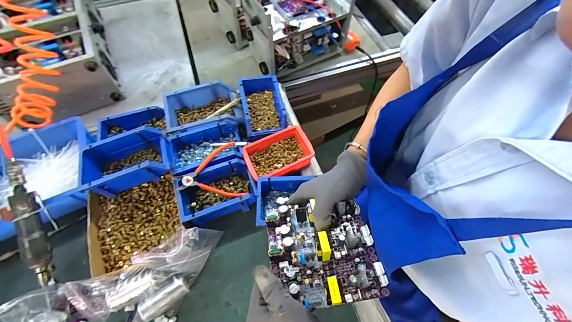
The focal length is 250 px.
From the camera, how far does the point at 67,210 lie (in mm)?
556

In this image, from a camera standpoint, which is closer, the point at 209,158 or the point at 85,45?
the point at 209,158

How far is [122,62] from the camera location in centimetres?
88.9

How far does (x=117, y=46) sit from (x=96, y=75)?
251 millimetres

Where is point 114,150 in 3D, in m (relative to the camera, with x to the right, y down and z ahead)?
(-0.365, -0.023, 0.539)

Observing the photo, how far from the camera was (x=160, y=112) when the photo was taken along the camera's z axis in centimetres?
64.3

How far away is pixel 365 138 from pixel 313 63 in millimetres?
489

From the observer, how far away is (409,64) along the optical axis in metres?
0.367

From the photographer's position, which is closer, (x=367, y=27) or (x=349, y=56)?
(x=349, y=56)

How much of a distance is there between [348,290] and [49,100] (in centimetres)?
75.5

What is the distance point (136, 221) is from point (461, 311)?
551mm

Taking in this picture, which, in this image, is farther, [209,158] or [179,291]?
[209,158]

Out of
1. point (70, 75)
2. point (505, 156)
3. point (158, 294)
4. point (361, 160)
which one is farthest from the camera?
point (70, 75)

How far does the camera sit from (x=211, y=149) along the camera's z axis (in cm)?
60.9

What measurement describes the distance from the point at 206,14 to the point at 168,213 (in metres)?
0.850

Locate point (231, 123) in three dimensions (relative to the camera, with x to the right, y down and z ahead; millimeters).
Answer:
(-132, -92, 617)

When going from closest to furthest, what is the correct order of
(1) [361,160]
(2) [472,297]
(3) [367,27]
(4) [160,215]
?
1. (2) [472,297]
2. (1) [361,160]
3. (4) [160,215]
4. (3) [367,27]

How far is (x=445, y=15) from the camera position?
0.870 feet

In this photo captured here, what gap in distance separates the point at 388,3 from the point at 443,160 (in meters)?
1.041

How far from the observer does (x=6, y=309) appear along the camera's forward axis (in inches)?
16.27

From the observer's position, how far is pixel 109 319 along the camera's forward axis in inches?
18.69

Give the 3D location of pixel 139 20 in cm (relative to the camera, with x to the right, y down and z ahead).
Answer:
(-54.4, -52.0, 94.2)

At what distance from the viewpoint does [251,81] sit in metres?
0.654
